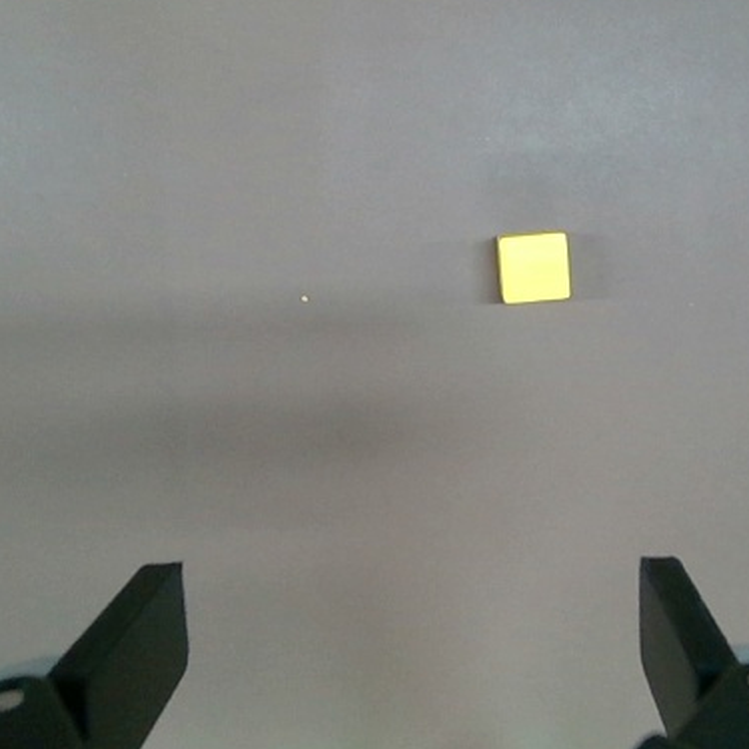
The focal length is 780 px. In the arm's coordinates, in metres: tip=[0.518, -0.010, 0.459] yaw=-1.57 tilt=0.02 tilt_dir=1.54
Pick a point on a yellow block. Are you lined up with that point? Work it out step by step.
Yellow block: pixel (532, 258)
Going straight down, the gripper lands at: (458, 300)
Error right in the picture ≈ 0.056 m
Error up in the picture ≈ 0.037 m
Picture right, in the arm's axes = (cos(yaw), sin(yaw)) = (cos(-1.57), sin(-1.57)) = (0.001, -1.000)
Picture up, in the arm's axes = (-sin(yaw), cos(yaw)) = (1.000, 0.001)
Move = error right × picture right + error up × picture up = 0.056 × (0.001, -1.000) + 0.037 × (1.000, 0.001) = (0.037, -0.056) m
Target = tip + move = (0.518, -0.010) + (0.037, -0.056) = (0.555, -0.066) m
Length of the move = √(0.037² + (-0.056)²) = 0.067 m
Lined up (within 0.02 m)? 0.067 ≥ 0.02, so no
